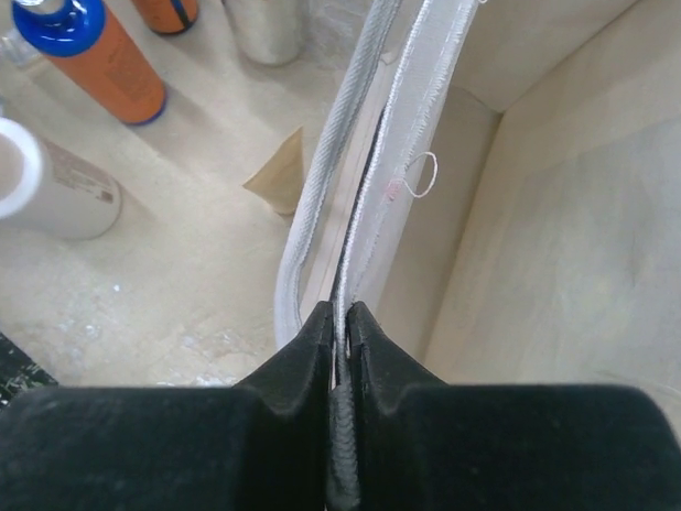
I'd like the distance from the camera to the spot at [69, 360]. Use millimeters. 393 millimeters
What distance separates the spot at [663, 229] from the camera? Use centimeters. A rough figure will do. 22 centimeters
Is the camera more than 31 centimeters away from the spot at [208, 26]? yes
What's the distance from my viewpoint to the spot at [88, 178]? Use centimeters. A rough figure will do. 35 centimeters
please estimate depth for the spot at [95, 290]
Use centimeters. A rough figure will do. 40 centimeters
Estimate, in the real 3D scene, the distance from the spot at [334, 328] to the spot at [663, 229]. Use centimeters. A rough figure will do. 20 centimeters
